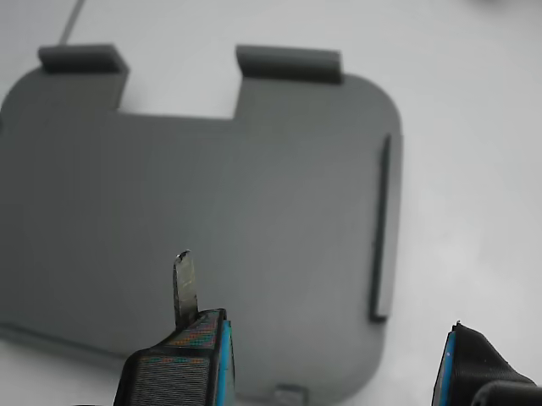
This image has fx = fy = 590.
Distance of the holder at [212, 211] from the lens? (in mm)
281 mm
Tell me the distance between the camera and the point at [285, 245]. (in mm)
271 mm
Could you estimate how far the point at [37, 138] is from the camera? (in mm)
303 mm
